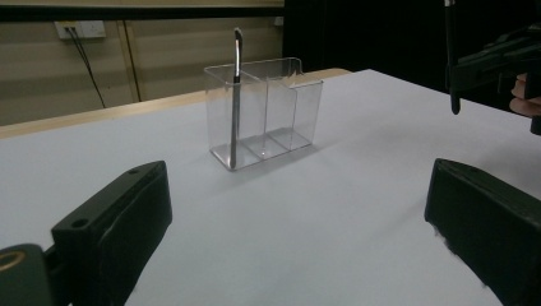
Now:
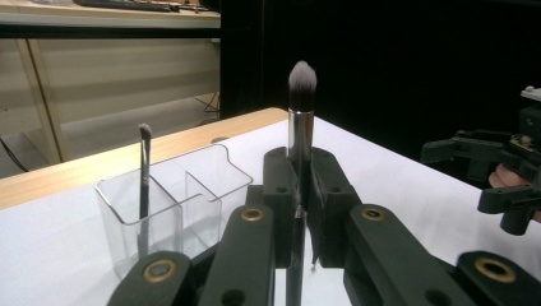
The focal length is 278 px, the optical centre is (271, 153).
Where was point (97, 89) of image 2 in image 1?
[175, 71]
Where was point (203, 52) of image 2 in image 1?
[266, 36]
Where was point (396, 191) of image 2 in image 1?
[464, 125]
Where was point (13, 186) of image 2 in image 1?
[131, 109]
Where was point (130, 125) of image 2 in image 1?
hidden
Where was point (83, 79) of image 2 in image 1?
[165, 61]
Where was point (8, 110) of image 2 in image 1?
[110, 87]
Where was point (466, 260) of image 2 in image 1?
on the gripper
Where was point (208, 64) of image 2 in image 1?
[271, 47]
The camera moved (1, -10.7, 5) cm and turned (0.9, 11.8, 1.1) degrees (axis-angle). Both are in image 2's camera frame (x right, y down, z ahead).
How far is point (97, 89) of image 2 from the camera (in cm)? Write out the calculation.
Same point in image 1: (175, 71)
Lens distortion: small
With the camera's turn undone = (175, 71) rotated by (-0.9, -11.8, -1.1) degrees = (104, 70)
Shift in y = 70 - 89 = -19 px
Pixels from centre = 70 - 153 = -83 px
Depth = (focal length × move down - pixels from centre × move ahead) / shift = (278 × (-10.7) - (-83) × 5) / (-19) = (-2974.6 - (-415)) / (-19) = -2559.6 / (-19) = 134.7 cm
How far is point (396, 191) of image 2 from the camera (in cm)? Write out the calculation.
Same point in image 1: (464, 125)
Lens distortion: small
With the camera's turn undone = (464, 125) rotated by (-0.9, -11.8, -1.1) degrees = (388, 129)
Shift in y = 129 - 191 = -62 px
Pixels from centre = 129 - 153 = -24 px
Depth = (focal length × move down - pixels from centre × move ahead) / shift = (278 × (-10.7) - (-24) × 5) / (-62) = (-2974.6 - (-120)) / (-62) = -2854.6 / (-62) = 46.0 cm
